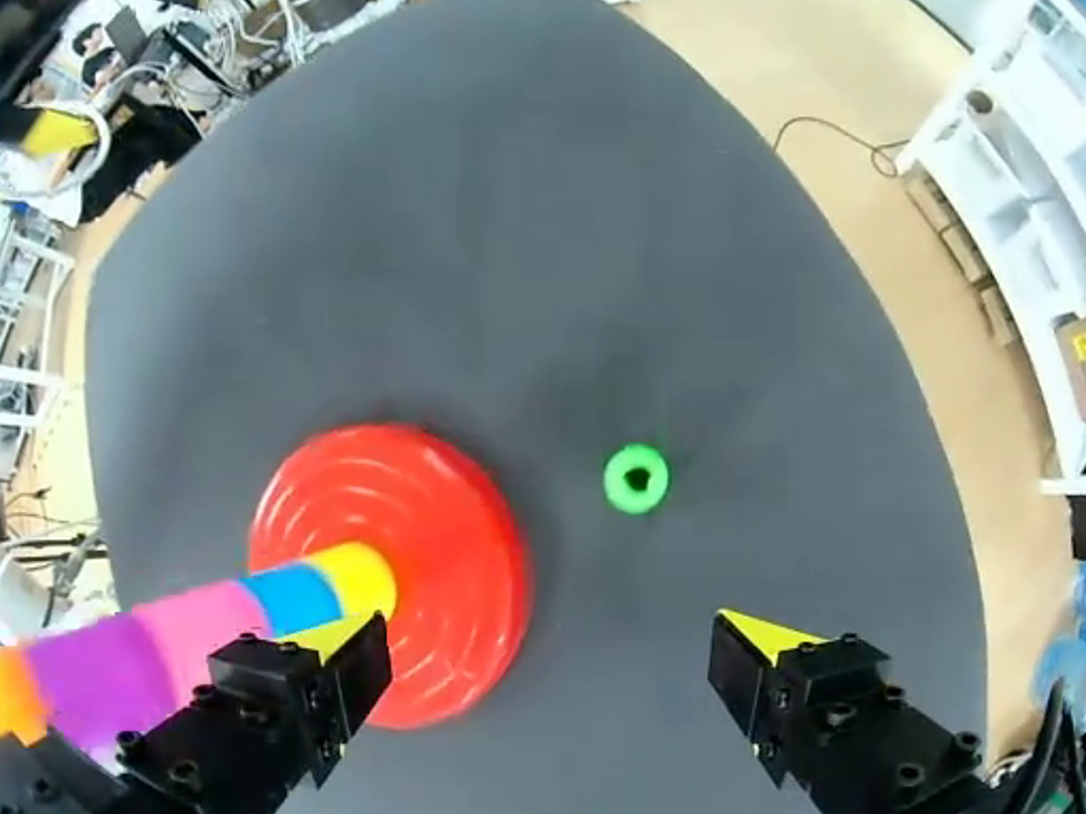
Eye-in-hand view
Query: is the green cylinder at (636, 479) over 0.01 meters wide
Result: Yes.
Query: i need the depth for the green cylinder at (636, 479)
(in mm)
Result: 174 millimeters.
